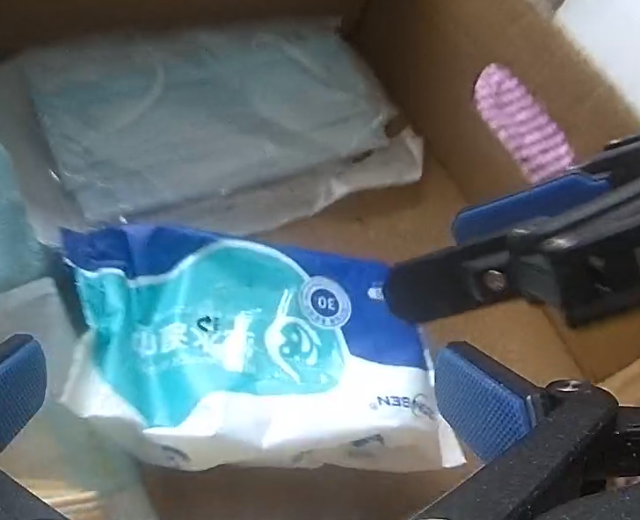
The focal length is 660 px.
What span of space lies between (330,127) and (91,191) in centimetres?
12.5

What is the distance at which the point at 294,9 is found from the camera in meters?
0.36

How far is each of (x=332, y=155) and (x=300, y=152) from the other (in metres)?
0.02

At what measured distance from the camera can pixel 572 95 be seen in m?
0.30

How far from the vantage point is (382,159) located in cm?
33.4

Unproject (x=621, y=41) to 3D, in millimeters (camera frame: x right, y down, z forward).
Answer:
(495, -334, 942)

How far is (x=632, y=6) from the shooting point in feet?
2.99

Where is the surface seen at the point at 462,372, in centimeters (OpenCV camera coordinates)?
(2.8, 2.2, 12.5)

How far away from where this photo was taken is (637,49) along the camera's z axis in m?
0.92

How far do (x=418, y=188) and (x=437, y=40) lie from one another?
0.282 feet

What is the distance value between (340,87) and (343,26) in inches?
3.23

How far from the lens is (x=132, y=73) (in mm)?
275

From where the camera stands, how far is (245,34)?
31.8 cm

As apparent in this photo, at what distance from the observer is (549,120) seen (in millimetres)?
313

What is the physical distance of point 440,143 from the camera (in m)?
0.37

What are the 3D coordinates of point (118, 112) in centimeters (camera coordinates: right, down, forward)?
(-8.4, -6.1, 26.3)
